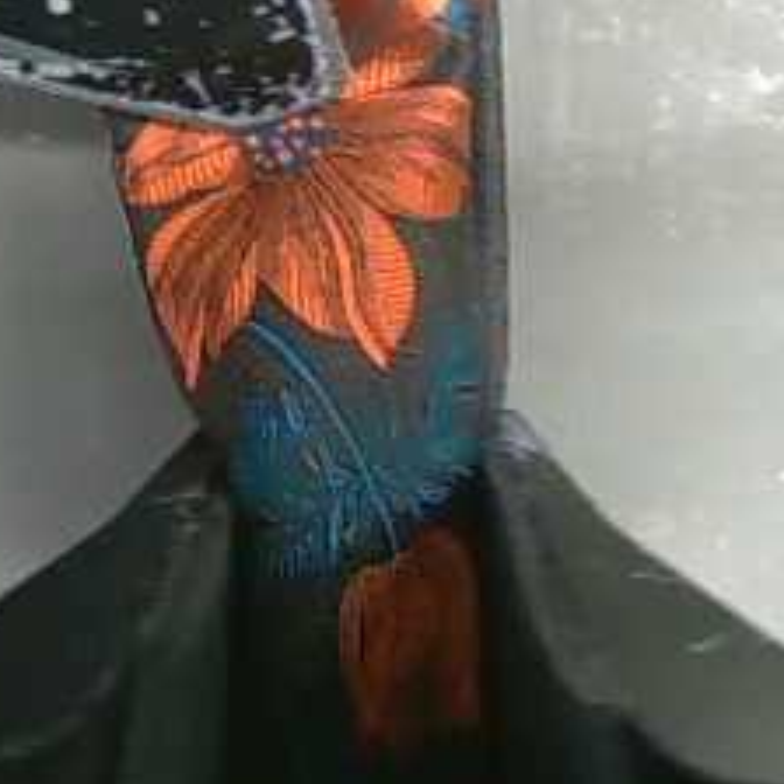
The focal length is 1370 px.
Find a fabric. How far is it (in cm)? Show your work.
Location: (320, 250)
Endpoints: (138, 248), (502, 236)
Size in the image = sqrt((502 - 138)^2 + (248 - 236)^2) = 364 px
Actual size ≈ 3.4 cm
Distance from the camera = focal length * actual size / size in the image = 1370 * 3.4 / 364 = 12.8 cm
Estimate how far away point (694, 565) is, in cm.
15.5
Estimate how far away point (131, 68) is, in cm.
11.3
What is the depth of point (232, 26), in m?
0.113
